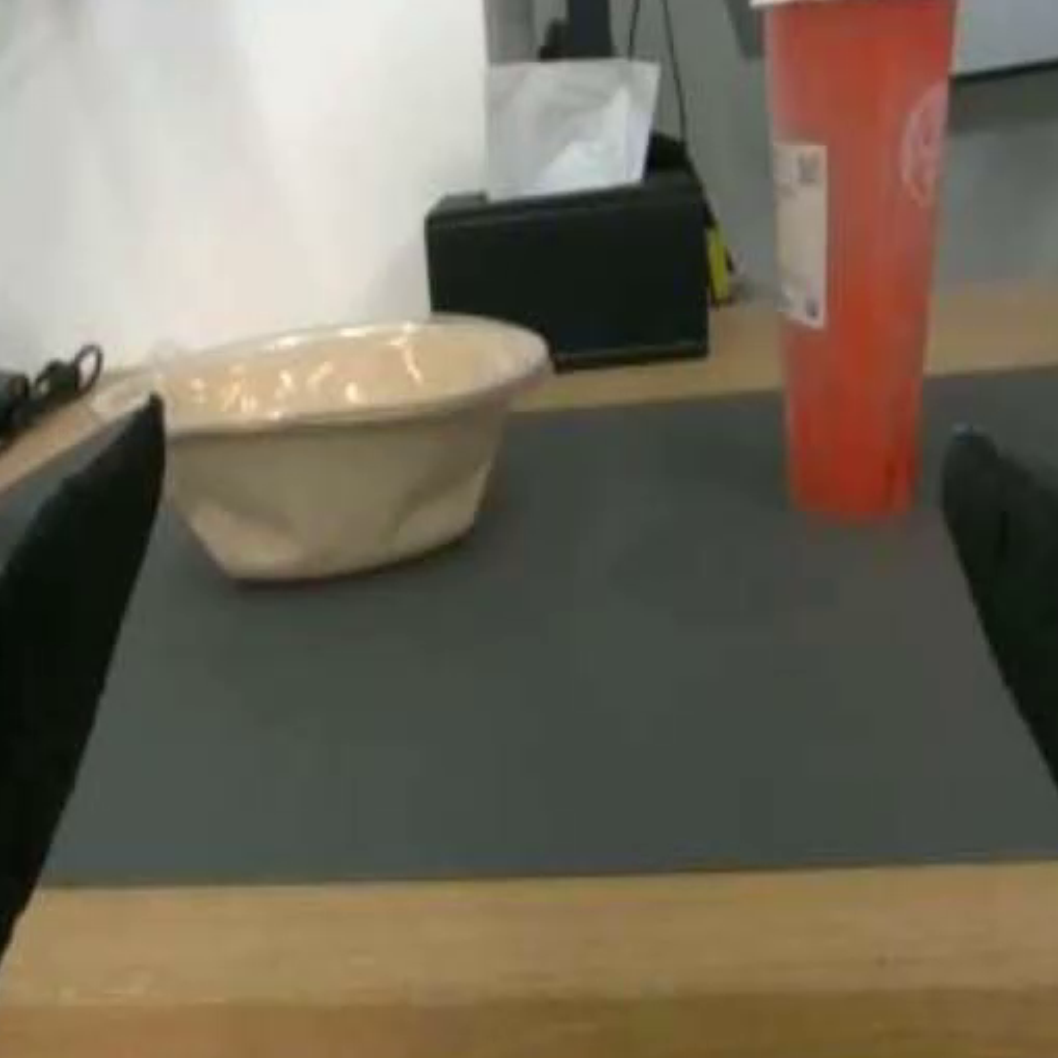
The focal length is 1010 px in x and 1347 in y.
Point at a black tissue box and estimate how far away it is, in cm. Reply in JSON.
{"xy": [601, 271], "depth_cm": 71.6}
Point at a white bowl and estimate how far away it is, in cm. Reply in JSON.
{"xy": [331, 454], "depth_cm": 42.5}
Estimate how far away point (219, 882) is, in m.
0.302
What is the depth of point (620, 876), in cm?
28.2
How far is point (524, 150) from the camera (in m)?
0.742
